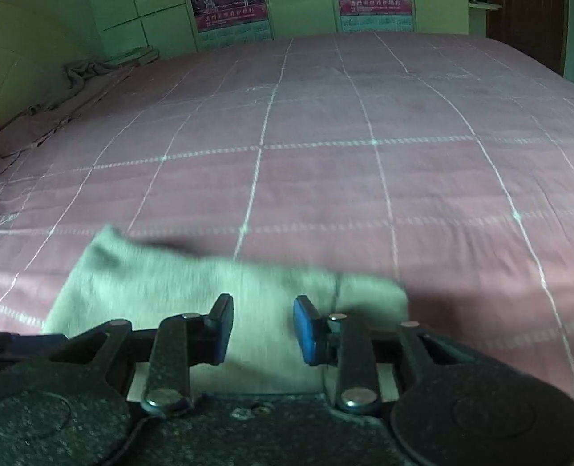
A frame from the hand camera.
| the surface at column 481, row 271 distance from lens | 25 cm. |
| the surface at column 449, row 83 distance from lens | 57 cm. |
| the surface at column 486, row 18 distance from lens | 155 cm. |
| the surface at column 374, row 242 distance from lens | 29 cm. |
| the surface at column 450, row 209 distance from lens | 31 cm. |
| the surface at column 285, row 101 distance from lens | 57 cm. |
